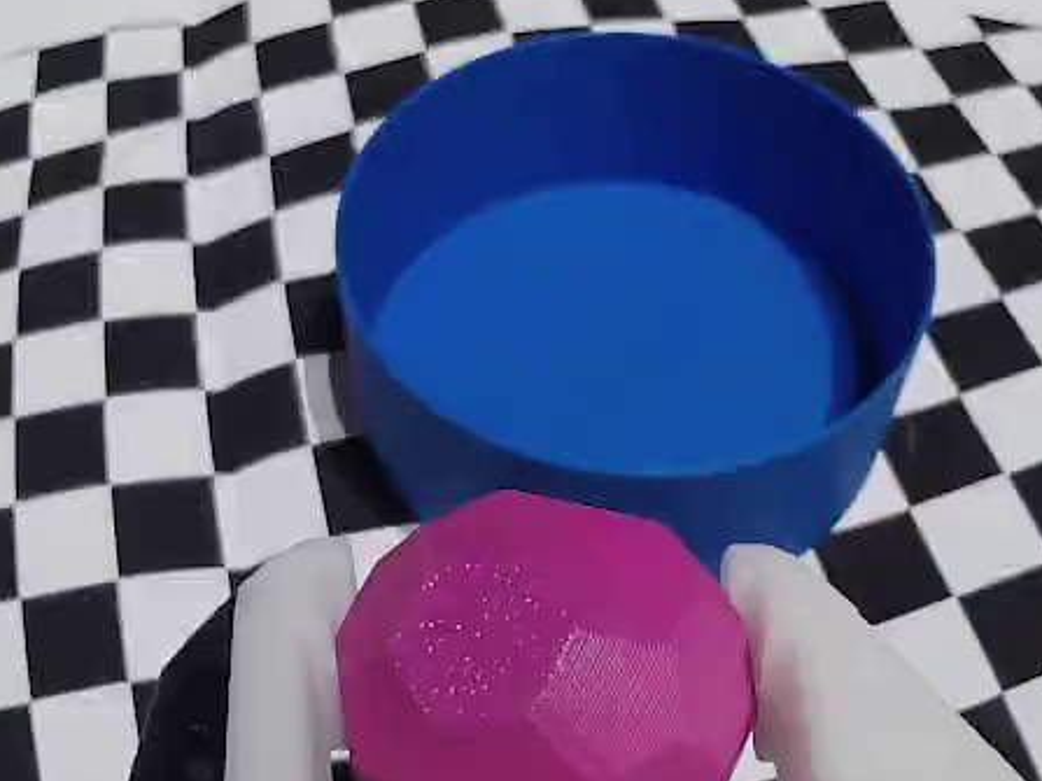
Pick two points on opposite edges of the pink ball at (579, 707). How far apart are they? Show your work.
Real size ≈ 3.5 cm
Opposite edges: (339, 659), (744, 740)
Size in the image = √((744 − 339)² + (740 − 659)²) = 413 px
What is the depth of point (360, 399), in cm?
21.8
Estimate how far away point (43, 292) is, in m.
0.25
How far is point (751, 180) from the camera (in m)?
0.26
